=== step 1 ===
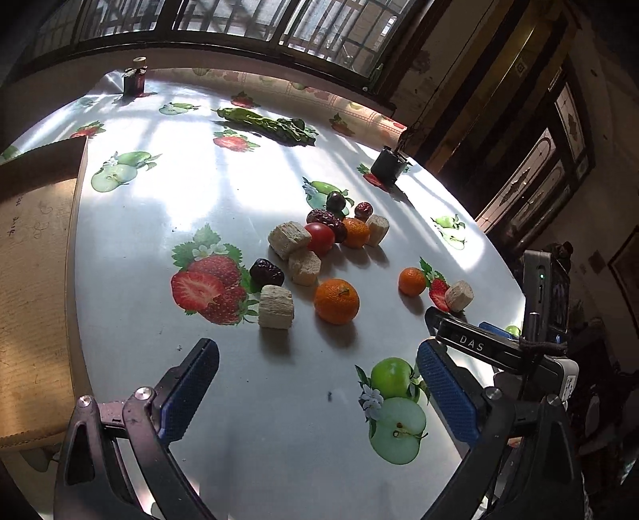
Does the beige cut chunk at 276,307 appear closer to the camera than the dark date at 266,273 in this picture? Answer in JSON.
{"answer": true}
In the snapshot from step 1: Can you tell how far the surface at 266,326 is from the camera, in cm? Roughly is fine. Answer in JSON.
{"answer_cm": 16}
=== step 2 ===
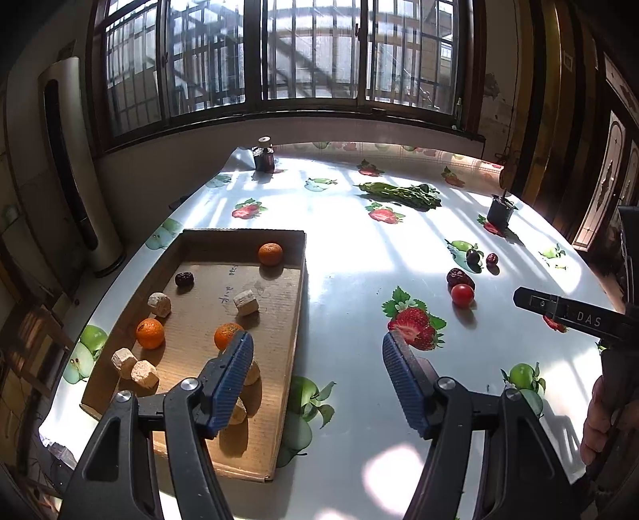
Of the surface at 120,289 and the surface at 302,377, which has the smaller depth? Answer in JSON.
{"answer": "surface at 302,377"}
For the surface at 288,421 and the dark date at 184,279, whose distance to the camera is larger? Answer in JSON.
{"answer": "dark date at 184,279"}
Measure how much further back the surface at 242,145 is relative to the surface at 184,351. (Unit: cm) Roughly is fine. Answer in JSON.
{"answer_cm": 100}
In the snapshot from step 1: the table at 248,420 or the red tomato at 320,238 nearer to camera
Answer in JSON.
{"answer": "table"}
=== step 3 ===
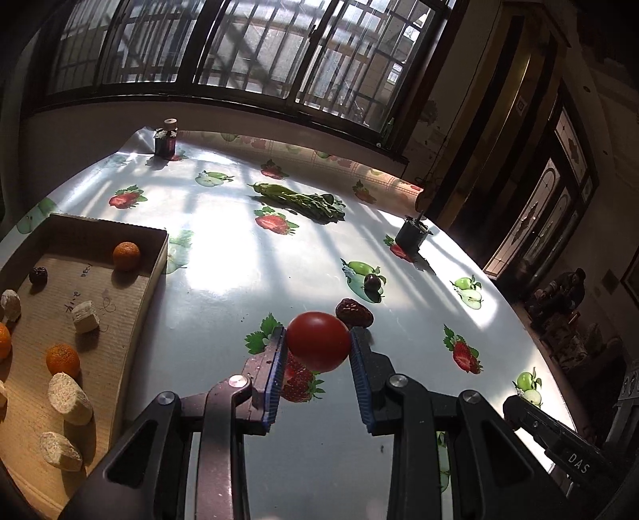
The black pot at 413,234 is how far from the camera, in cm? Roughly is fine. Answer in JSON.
{"answer_cm": 48}
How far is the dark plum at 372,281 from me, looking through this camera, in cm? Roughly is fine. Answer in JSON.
{"answer_cm": 34}
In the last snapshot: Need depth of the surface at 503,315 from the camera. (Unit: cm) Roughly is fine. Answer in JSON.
{"answer_cm": 39}
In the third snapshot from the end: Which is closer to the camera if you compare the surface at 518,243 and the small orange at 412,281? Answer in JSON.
{"answer": "small orange at 412,281"}
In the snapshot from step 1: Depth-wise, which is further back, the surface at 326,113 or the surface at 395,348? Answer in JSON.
{"answer": "surface at 326,113"}
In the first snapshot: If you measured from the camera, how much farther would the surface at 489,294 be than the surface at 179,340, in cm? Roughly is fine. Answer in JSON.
{"answer_cm": 21}
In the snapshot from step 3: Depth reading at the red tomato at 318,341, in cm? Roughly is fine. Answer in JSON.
{"answer_cm": 11}
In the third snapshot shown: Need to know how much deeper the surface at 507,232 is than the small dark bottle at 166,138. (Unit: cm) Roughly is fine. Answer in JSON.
{"answer_cm": 158}
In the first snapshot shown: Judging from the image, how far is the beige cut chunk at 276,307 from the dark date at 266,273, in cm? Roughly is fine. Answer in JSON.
{"answer_cm": 4}
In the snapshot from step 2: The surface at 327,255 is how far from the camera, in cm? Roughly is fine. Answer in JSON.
{"answer_cm": 36}
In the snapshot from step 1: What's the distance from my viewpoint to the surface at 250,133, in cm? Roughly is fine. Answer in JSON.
{"answer_cm": 36}
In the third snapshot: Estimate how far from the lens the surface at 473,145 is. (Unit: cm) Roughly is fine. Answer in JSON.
{"answer_cm": 111}
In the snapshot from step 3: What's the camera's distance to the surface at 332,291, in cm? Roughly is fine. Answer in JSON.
{"answer_cm": 31}
